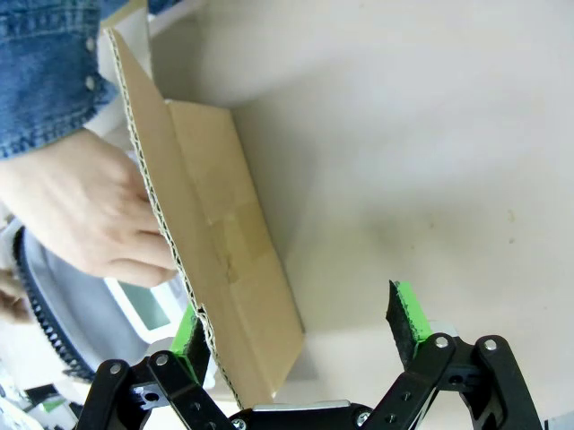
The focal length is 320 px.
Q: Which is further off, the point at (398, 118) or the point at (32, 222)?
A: the point at (398, 118)
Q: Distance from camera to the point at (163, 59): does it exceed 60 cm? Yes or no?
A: no
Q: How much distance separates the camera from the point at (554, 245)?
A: 23.2 cm
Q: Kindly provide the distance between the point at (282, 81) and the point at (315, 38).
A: 5.1 cm
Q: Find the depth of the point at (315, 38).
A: 26.5 cm
